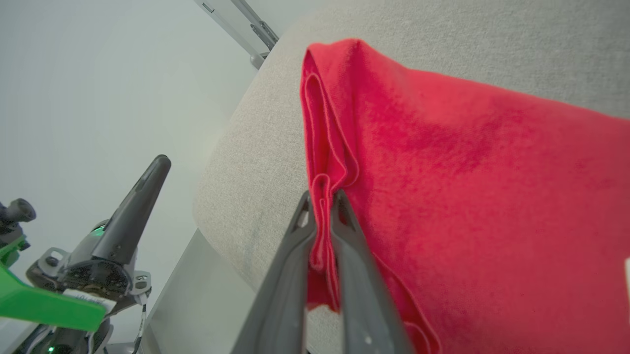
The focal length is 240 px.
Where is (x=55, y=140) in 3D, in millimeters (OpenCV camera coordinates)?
(-600, -81, 534)

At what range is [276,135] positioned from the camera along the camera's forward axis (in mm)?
346

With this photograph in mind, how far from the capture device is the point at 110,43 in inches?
23.57

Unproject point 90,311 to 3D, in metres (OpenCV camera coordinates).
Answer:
(-0.150, 0.092, 0.155)

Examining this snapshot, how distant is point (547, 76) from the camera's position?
17.2 centimetres

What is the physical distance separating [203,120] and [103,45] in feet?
1.017

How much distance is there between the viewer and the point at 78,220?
1.895 feet

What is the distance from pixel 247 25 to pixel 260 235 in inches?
44.67

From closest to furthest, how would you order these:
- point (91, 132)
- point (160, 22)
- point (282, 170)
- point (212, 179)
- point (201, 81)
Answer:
point (282, 170) < point (212, 179) < point (91, 132) < point (160, 22) < point (201, 81)

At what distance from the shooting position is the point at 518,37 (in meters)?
0.200

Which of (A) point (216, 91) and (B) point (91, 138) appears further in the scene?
(A) point (216, 91)

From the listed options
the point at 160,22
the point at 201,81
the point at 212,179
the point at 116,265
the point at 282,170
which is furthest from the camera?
the point at 201,81

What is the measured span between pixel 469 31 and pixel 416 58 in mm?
53

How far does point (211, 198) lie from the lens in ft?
1.282

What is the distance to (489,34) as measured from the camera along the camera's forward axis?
0.218m

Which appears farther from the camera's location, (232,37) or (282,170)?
(232,37)

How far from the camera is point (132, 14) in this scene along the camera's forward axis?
0.627m

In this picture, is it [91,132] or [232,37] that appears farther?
[232,37]

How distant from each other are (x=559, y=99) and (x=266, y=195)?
0.285 m

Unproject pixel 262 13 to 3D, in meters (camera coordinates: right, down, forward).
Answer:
(-0.230, -0.713, 1.048)

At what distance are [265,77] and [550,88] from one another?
0.420 m

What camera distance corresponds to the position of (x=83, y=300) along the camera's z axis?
153 millimetres

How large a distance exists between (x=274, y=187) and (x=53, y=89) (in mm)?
624
